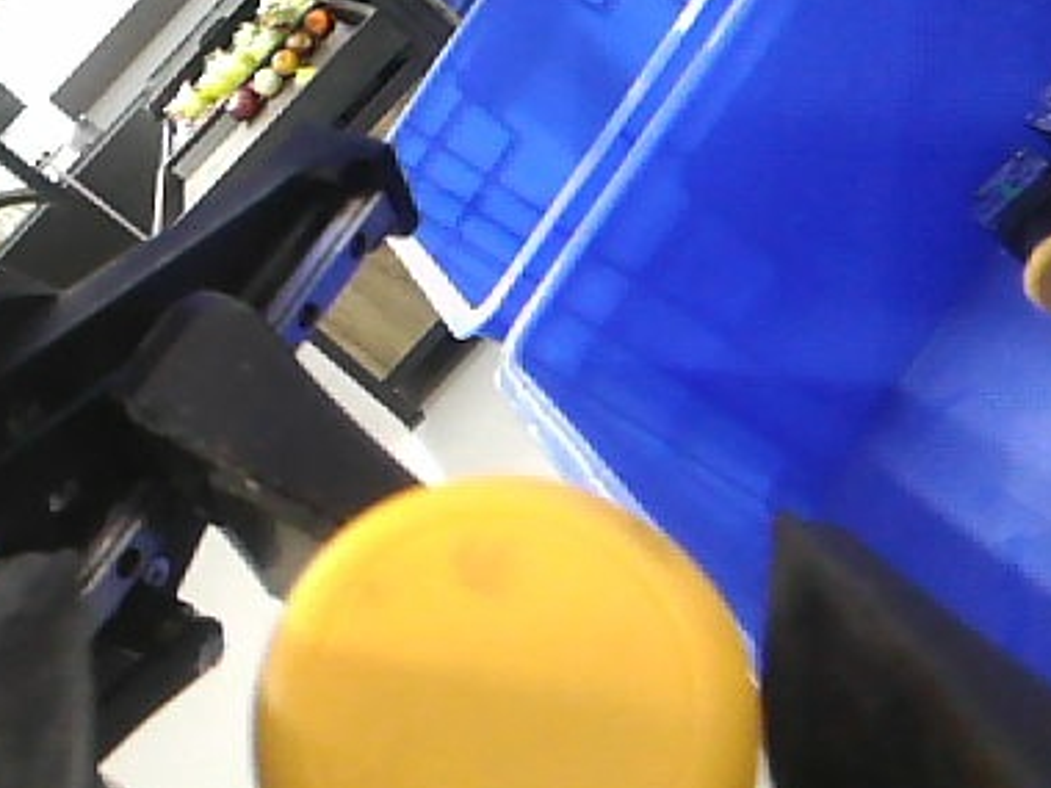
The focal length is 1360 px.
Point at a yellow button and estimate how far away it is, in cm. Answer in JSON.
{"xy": [510, 700], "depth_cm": 9.7}
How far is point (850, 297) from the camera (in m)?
0.583
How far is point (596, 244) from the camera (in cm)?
55.8
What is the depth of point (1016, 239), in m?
0.546
